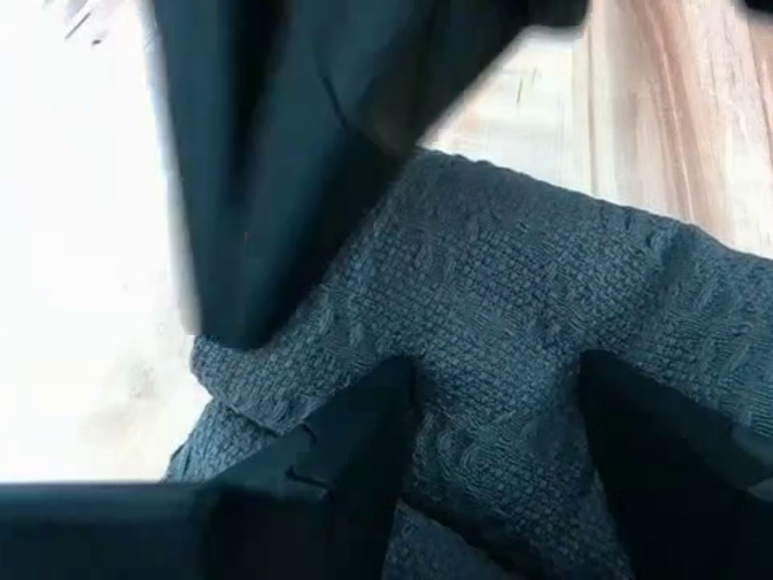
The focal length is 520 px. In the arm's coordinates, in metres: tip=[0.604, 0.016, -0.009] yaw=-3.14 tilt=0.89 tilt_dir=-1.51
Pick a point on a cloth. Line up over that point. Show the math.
Cloth: at (582, 306)
Where the gripper would land: (503, 386)
Offset right in the image ≈ 0.015 m
Offset up in the image ≈ 0.010 m
Image right, in the arm's axes = (cos(yaw), sin(yaw)) = (cos(-3.14), sin(-3.14)) = (-1.000, -0.002)
Image up, in the arm's axes = (-sin(yaw), cos(yaw)) = (0.002, -1.000)
Move = offset right * image right + offset up * image up = 0.015 * (-1.000, -0.002) + 0.010 * (0.002, -1.000) = (-0.015, -0.010) m
Goal = tip + move = (0.604, 0.016) + (-0.015, -0.010) = (0.589, 0.006) m
Length of the move = sqrt((-0.015)^2 + (-0.010)^2) = 0.018 m
Lined up already (within 0.02 m)? 0.018 < 0.02, so yes
